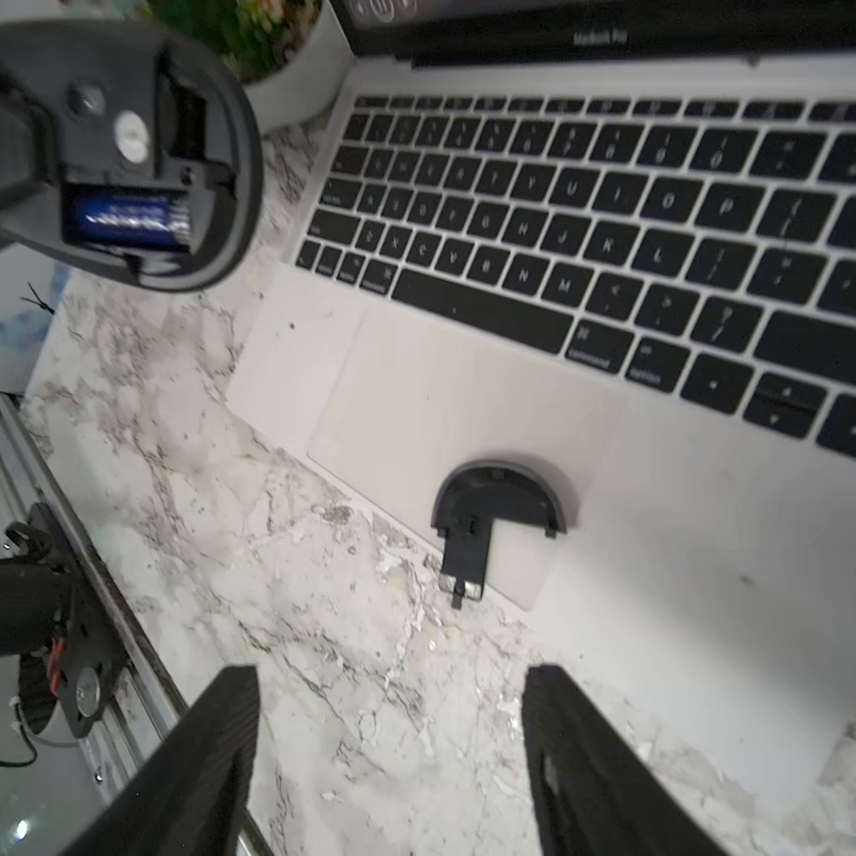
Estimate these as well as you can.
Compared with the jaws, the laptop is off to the right.
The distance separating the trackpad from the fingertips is 14.3 cm.
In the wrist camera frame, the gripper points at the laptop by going up.
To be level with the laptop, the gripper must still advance 12.0 cm.
